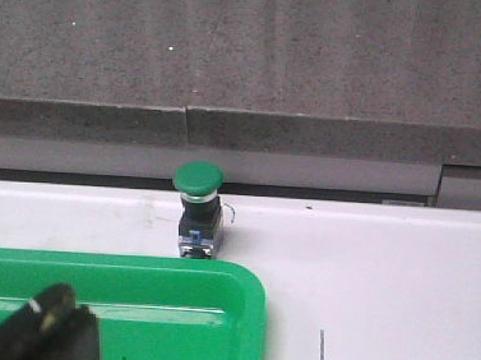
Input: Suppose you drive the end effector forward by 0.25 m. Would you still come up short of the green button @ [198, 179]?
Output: yes
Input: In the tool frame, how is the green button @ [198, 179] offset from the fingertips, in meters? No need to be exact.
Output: left by 0.06 m, down by 0.12 m and forward by 0.35 m
